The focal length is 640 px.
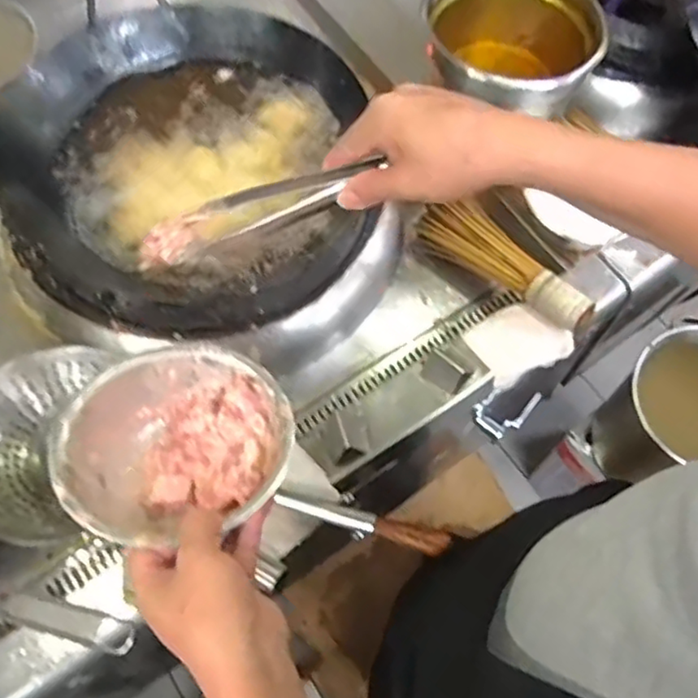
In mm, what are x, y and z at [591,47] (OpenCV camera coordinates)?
(319, -392, 815)

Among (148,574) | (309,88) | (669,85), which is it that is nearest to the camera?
(148,574)

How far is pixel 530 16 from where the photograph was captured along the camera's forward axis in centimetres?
85.2

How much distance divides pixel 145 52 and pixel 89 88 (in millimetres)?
88

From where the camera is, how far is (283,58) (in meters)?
0.889

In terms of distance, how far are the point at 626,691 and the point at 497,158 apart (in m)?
0.296

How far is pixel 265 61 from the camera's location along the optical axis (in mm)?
896

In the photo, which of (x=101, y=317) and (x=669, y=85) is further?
(x=669, y=85)

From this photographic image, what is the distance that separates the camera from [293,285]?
0.807 metres

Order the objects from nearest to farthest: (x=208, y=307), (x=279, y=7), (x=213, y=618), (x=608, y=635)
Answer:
(x=608, y=635)
(x=213, y=618)
(x=208, y=307)
(x=279, y=7)

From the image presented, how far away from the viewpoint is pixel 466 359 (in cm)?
81.5

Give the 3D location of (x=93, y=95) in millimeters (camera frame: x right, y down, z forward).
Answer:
(-315, -317, 849)

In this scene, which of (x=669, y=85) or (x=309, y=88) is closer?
(x=309, y=88)

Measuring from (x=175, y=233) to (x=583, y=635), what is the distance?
42.6 centimetres

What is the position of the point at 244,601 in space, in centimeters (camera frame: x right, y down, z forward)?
(-6.1, 15.3, 39.2)

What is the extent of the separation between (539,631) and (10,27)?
3.500 feet

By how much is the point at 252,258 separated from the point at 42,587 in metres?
0.454

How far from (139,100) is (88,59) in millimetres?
70

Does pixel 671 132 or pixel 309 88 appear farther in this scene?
pixel 671 132

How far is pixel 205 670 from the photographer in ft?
1.205

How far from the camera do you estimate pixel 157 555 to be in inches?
17.61

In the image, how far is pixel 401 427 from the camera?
0.782m

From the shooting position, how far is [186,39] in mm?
867
